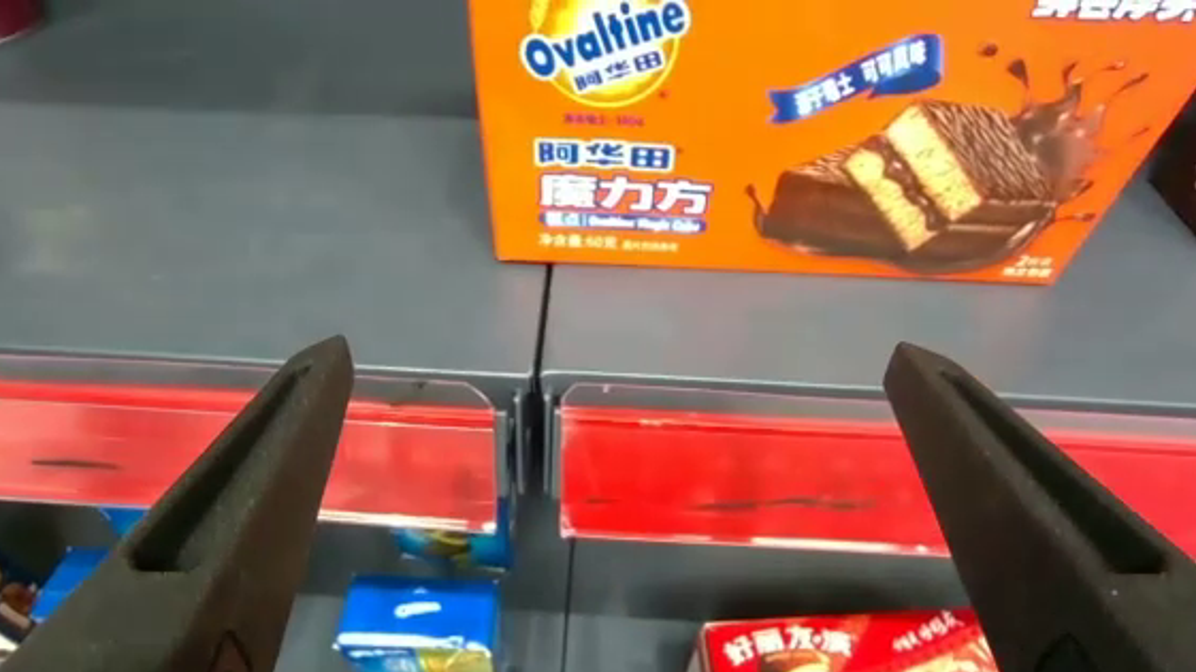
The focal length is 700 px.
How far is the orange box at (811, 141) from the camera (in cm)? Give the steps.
Real size ≈ 16.7 cm
Endpoints: (485, 141), (1154, 141)
Size in pixels = 1154 - 485 = 669 px
Distance from the camera = focal length × real size / size in pixels = 700 × 16.7 / 669 = 17.5 cm
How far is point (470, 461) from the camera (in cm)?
19.5
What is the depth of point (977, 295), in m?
0.206
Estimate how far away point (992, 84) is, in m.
0.162
